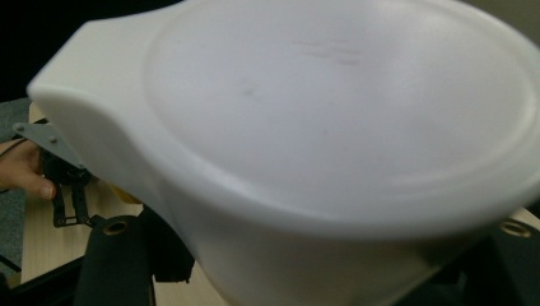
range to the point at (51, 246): 33.2 cm.
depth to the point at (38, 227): 34.8 cm.
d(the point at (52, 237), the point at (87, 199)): 5.6 cm.
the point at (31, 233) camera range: 34.3 cm.
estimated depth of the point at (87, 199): 36.5 cm.
